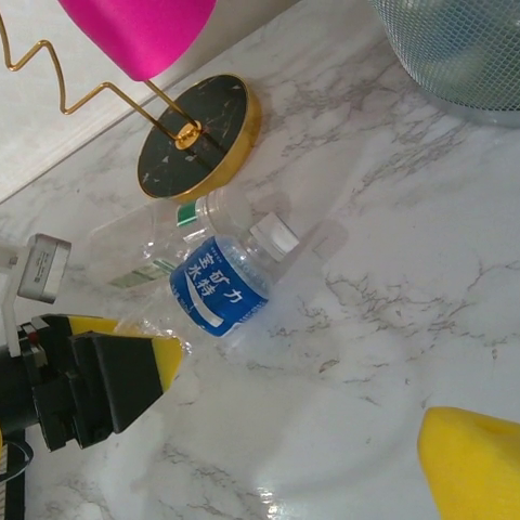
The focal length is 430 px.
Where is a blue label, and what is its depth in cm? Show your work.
Position in the image: (208, 287)
Edges: (187, 260), (240, 322)
Span in pixels = √((240 - 187)² + (322 - 260)²) = 82 px
Real span ≈ 5.8 cm
Distance = focal length · real span / span in pixels = 430 · 5.8 / 82 = 30.4 cm
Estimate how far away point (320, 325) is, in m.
0.29
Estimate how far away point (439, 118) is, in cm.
29.2
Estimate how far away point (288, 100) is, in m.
0.40
